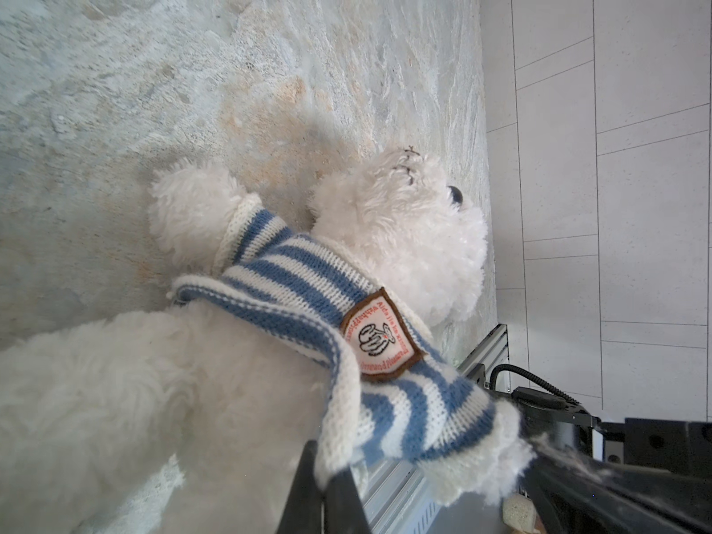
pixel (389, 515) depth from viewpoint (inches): 12
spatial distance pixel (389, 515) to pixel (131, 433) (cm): 31
